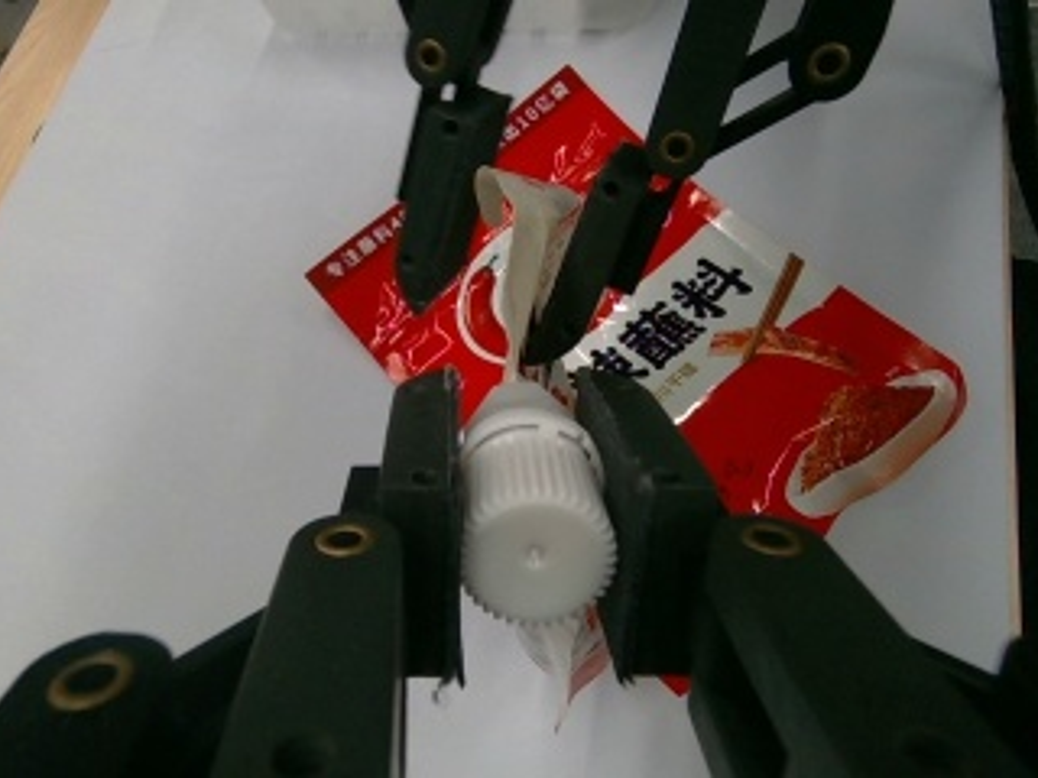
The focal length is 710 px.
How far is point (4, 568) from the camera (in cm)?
31.3
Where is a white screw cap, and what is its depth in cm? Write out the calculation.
Pixel: (536, 526)
Edge pixels: (469, 504), (602, 500)
Size in the image = sqrt((602 - 469)^2 + (504 - 500)^2) = 133 px
Real size ≈ 1.6 cm
Distance from the camera = focal length * real size / size in the image = 710 * 1.6 / 133 = 8.5 cm
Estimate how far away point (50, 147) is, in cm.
41.0
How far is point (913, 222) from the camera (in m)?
0.283
